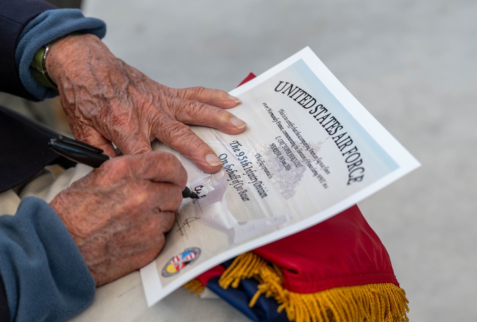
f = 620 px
the wristwatch @ (42, 67) z-depth (inches): 27
lens-to-certificate document @ (276, 170) distance (inches): 22
the black ballpoint pen @ (89, 155) z distance from camera (inches): 20
point (246, 178) observed depth (inches): 22
the certificate document @ (276, 170) to the wristwatch @ (42, 67) dist (inches): 12
depth at point (6, 244) (inches): 19
the black ballpoint pen @ (89, 155) distance from point (138, 181) (inches): 2
estimated depth of point (142, 231) (inches): 20
